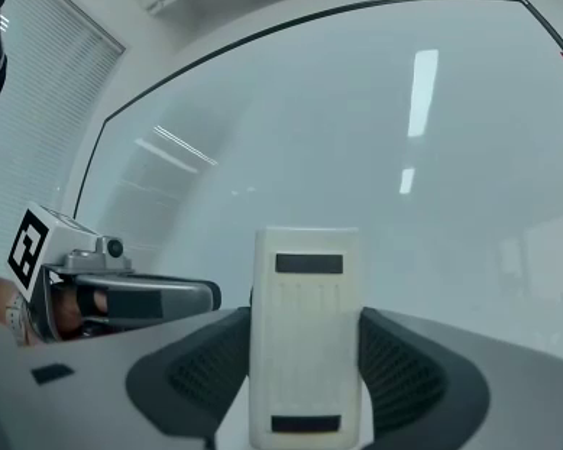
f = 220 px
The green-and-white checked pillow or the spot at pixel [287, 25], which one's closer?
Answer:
I can't find the green-and-white checked pillow in this picture.
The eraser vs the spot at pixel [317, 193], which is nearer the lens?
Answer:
The eraser, I think.
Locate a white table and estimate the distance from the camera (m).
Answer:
This image doesn't seem to have a white table in it.
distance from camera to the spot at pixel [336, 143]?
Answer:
The depth is 0.242 metres.
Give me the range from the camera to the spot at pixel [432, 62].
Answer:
Its depth is about 0.202 metres.
